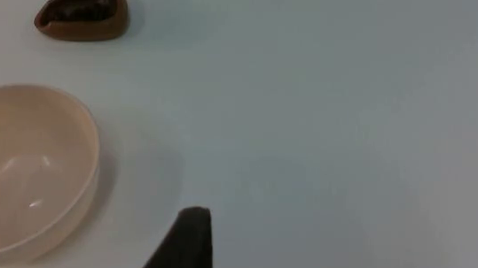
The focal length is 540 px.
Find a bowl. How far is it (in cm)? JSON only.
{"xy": [18, 171], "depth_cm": 46.1}
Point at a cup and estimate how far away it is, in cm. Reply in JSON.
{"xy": [82, 12], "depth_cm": 56.8}
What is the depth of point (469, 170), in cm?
44.6
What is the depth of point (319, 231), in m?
0.415
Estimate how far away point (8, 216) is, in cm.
43.3
